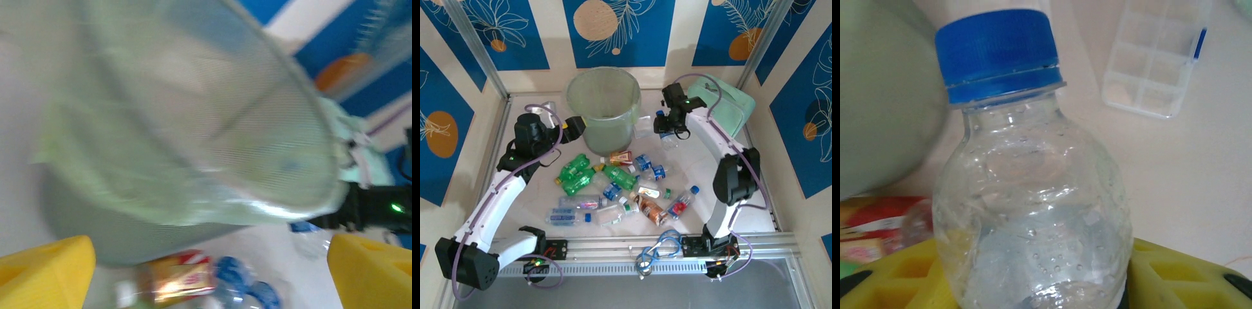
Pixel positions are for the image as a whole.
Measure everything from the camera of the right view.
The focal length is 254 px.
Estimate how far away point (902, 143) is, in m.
0.20
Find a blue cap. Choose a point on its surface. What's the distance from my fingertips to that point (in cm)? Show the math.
Where the fingertips would meet: pixel (1048, 244), depth ≈ 9.4 cm
Blue cap: pixel (998, 54), depth ≈ 6.2 cm
Ahead = object depth - fingertip depth = 6.2 - 9.4 = -3.2 cm
Right of the fingertips ≈ -1.3 cm
Down from the fingertips ≈ -5.8 cm
Distance = √(ahead² + right² + down²) = √((-3.2)² + (-1.3)² + (-5.8)²) = 6.8 cm
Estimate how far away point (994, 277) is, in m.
0.06
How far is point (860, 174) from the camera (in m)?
0.18
